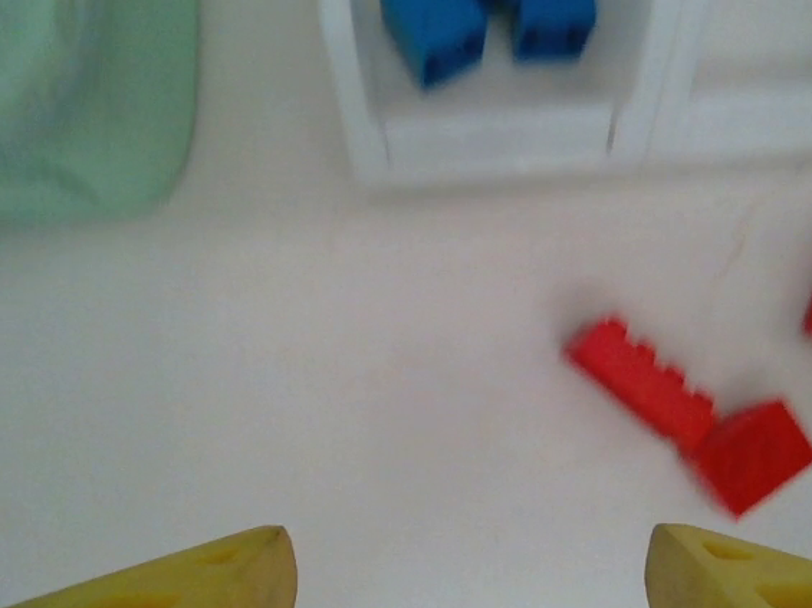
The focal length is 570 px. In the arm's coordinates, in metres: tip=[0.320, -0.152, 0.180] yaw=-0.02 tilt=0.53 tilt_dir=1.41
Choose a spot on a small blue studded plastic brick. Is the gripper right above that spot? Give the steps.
Small blue studded plastic brick: pixel (439, 35)
Spot straight below the gripper: (441, 448)
Error right in the image ≈ 0.000 m
Error up in the image ≈ 0.169 m
Image right, in the arm's axes = (cos(yaw), sin(yaw)) = (cos(-0.02), sin(-0.02)) = (1.000, -0.020)
Image up, in the arm's axes = (-sin(yaw), cos(yaw)) = (0.020, 1.000)
Move = error right × image right + error up × image up = 0.000 × (1.000, -0.020) + 0.169 × (0.020, 1.000) = (0.003, 0.169) m
Goal = tip + move = (0.320, -0.152) + (0.003, 0.169) = (0.323, 0.017) m
Length of the move = √(0.003² + 0.169²) = 0.169 m
Lined up (within 0.02 m)? 0.169 ≥ 0.02, so no
